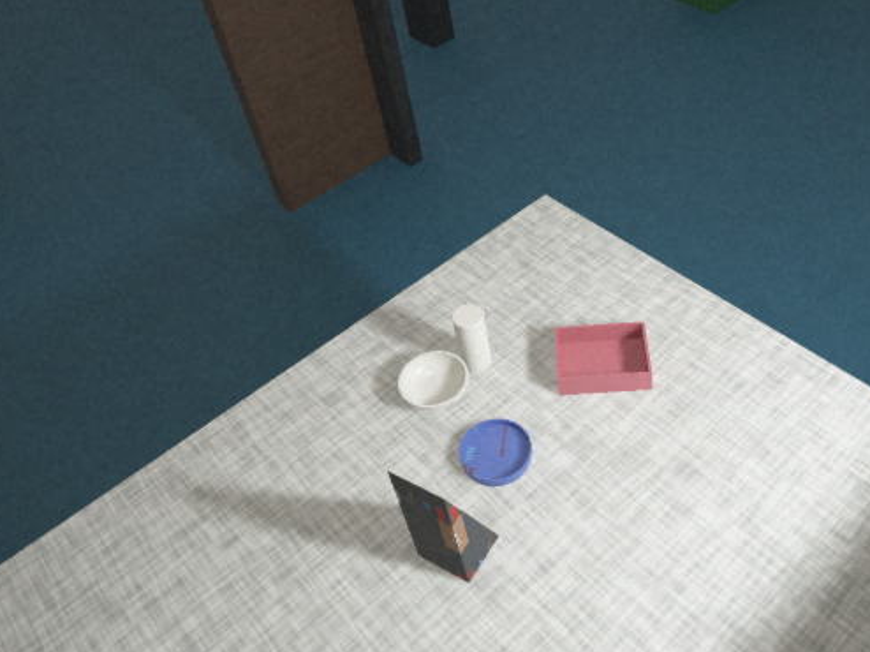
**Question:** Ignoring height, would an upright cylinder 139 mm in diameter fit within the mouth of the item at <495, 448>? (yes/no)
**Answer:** no

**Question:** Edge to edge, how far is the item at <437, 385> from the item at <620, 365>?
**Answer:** 100 mm

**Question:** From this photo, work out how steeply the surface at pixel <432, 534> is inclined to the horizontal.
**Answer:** 90°

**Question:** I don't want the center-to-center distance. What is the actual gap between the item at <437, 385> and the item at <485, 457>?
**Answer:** 37 mm

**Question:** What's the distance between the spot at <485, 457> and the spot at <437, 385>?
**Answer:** 116 mm

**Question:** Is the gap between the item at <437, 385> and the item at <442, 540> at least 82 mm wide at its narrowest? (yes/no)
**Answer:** yes

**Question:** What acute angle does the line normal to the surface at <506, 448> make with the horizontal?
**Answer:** 90°

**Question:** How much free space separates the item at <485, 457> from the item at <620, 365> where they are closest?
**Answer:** 62 mm

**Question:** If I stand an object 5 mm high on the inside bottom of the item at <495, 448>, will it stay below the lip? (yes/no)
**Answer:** yes

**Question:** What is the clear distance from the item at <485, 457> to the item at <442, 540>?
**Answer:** 39 mm

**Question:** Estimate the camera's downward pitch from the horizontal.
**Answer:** 47°

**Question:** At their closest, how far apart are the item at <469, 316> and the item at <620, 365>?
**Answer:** 77 mm

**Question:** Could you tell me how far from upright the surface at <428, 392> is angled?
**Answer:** 89°

